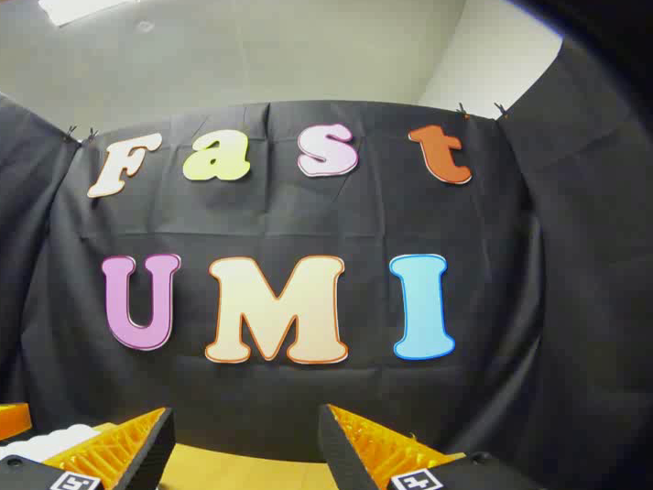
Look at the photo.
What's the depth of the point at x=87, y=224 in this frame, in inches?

32.9

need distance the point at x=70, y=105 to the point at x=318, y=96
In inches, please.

80.1

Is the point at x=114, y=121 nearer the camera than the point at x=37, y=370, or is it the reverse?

point at x=37, y=370

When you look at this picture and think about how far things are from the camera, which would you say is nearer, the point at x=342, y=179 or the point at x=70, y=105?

point at x=342, y=179

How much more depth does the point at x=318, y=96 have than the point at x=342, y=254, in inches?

48.0

